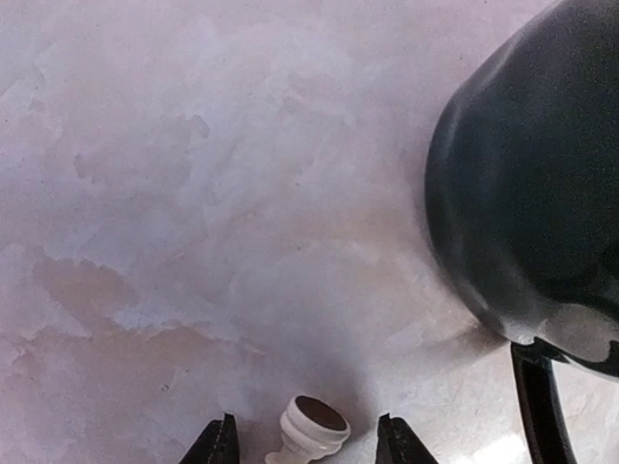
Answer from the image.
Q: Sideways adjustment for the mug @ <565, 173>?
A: right: 3.4 cm
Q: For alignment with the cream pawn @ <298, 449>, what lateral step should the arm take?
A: left: 0.2 cm
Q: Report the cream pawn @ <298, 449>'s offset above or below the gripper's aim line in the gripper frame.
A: down: 0.1 cm
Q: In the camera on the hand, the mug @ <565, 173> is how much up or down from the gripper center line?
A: up: 7.3 cm
